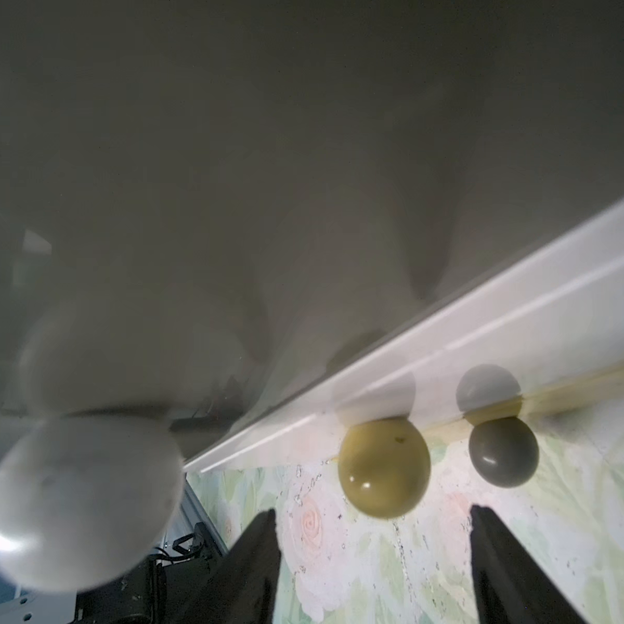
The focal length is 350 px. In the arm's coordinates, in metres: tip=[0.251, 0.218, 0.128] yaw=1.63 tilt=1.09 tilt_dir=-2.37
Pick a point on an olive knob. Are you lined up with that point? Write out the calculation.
Olive knob: at (382, 467)
Where the gripper would land if lowered vertically: (411, 514)
Error right in the image ~ -0.003 m
Error up in the image ~ 0.013 m
Image right, in the arm's axes = (cos(yaw), sin(yaw)) = (cos(1.63), sin(1.63)) = (-0.059, 0.998)
Image up, in the arm's axes = (-sin(yaw), cos(yaw)) = (-0.998, -0.059)
Move = error right * image right + error up * image up = -0.003 * (-0.059, 0.998) + 0.013 * (-0.998, -0.059) = (-0.013, -0.004) m
Goal = tip + move = (0.251, 0.218) + (-0.013, -0.004) = (0.238, 0.214) m
Distance to move = sqrt((-0.013)**2 + (-0.004)**2) = 0.014 m
Lined up (within 0.02 m)? 0.014 < 0.02, so yes
